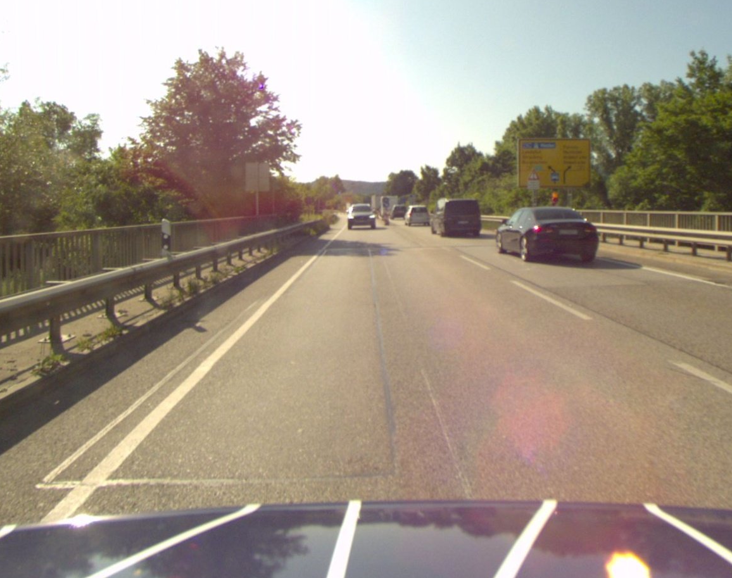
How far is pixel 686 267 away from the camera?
44.0 feet

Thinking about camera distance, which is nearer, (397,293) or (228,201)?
(397,293)

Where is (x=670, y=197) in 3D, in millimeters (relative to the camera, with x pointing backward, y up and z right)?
(-25376, 4071, 13413)

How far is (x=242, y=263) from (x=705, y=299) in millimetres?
10510

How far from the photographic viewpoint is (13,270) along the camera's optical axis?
7087 mm

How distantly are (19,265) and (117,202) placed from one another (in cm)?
1838

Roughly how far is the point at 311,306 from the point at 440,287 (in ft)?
9.48

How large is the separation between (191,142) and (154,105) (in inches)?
137

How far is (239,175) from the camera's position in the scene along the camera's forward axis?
29.0 metres

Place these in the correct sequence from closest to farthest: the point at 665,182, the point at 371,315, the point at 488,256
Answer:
the point at 371,315, the point at 488,256, the point at 665,182

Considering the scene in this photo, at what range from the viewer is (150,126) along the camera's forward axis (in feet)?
92.8

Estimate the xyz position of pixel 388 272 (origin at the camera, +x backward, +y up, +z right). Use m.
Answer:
(-13.99, 0.44, 0.52)

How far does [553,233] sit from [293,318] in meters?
7.71

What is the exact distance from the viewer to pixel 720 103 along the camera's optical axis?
2451 cm

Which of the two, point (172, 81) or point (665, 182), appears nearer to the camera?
point (665, 182)

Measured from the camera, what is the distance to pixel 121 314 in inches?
326

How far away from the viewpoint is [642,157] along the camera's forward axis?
88.4ft

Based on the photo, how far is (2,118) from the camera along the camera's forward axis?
1148 centimetres

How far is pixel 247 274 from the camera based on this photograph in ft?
43.5

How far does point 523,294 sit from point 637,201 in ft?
59.9

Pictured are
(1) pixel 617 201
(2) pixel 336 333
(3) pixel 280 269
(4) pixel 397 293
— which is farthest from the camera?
(1) pixel 617 201

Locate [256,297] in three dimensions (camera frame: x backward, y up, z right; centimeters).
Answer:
(-1075, -13, -204)
